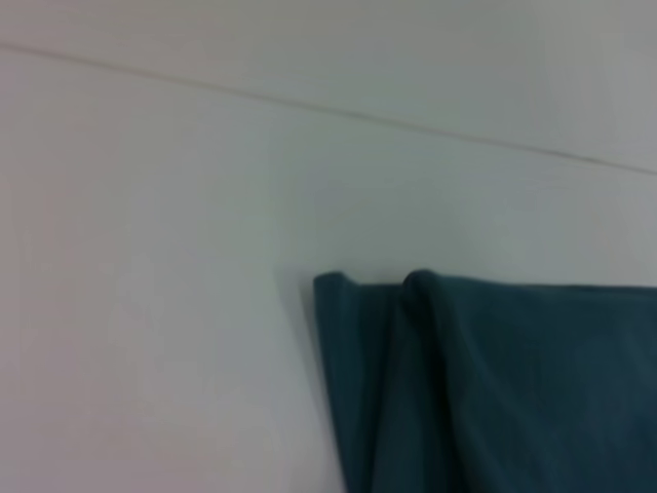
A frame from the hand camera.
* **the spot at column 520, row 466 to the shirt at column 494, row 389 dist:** 1.2 inches
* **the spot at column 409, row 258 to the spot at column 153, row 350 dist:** 5.3 inches
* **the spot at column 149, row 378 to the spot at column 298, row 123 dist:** 6.5 inches
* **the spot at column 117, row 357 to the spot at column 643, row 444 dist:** 8.7 inches
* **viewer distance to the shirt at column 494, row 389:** 9.8 inches
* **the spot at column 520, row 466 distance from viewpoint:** 9.4 inches
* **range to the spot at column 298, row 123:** 13.1 inches
